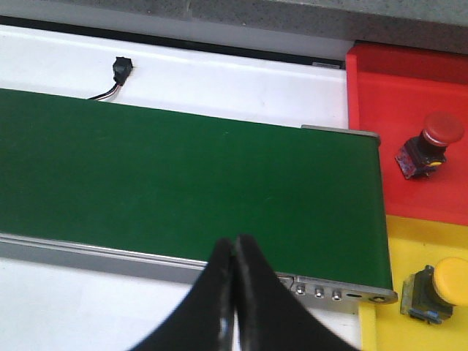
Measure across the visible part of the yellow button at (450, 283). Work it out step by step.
Physical size ≈ 3.4 cm
Opposite edges: (450, 257), (450, 303)
Size in pixels = 303 - 257 = 46 px
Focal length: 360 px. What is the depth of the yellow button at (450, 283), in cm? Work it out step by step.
Distance from the camera = focal length * physical size / size in pixels = 360 * 3.4 / 46 = 26.6 cm
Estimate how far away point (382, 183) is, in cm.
32.2
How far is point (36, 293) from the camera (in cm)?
32.8
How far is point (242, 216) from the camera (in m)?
0.300
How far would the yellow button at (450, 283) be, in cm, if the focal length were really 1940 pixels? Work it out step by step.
Distance from the camera = focal length * physical size / size in pixels = 1940 * 3.4 / 46 = 143.4 cm
